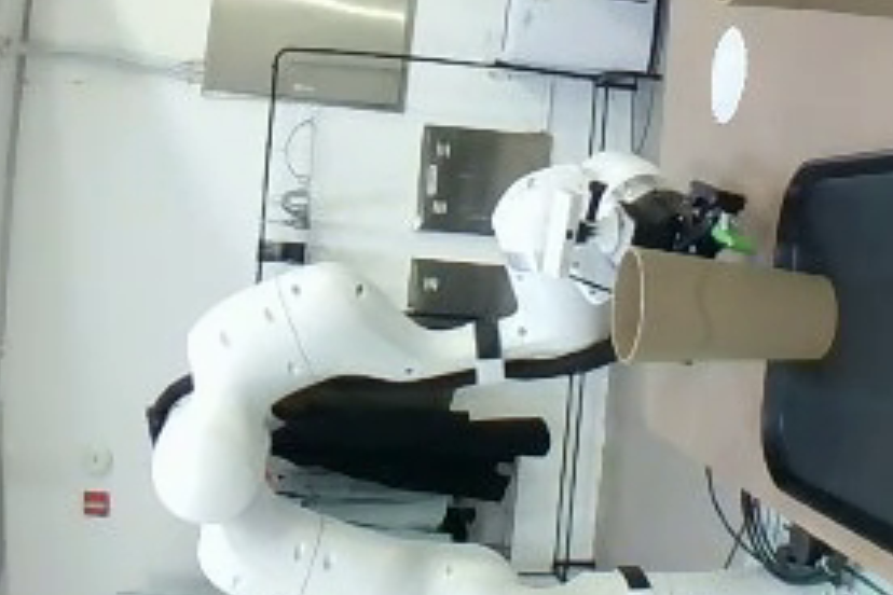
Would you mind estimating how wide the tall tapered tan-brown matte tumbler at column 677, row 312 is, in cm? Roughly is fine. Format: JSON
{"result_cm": 7}
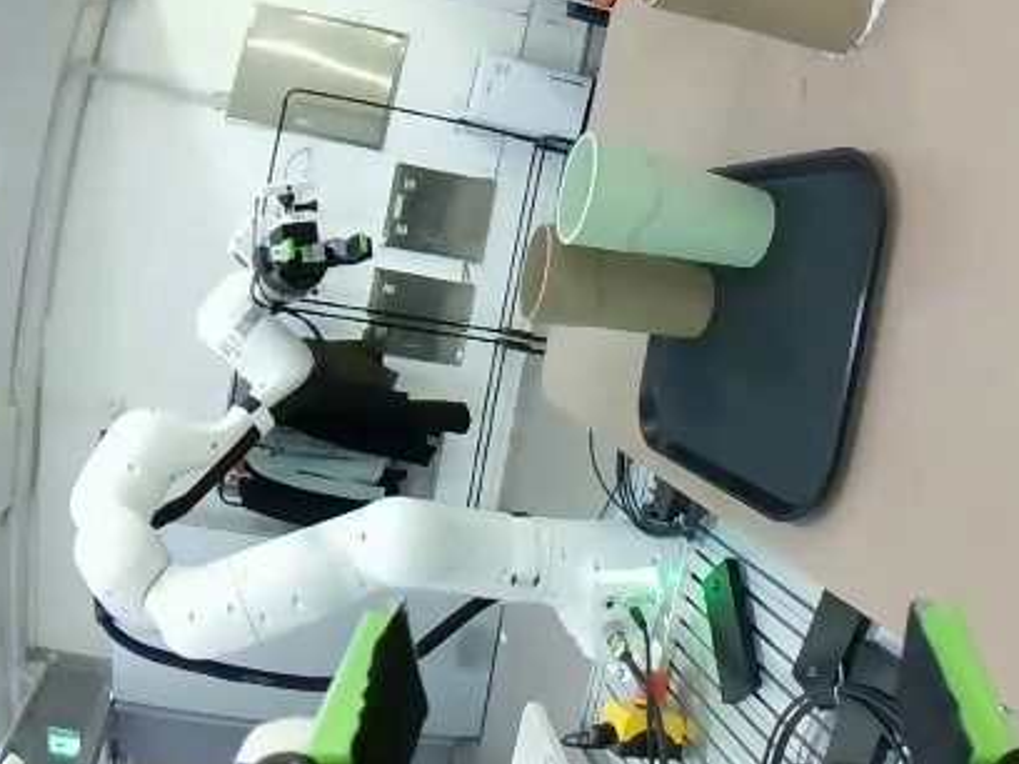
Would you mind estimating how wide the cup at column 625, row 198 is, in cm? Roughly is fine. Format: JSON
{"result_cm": 7}
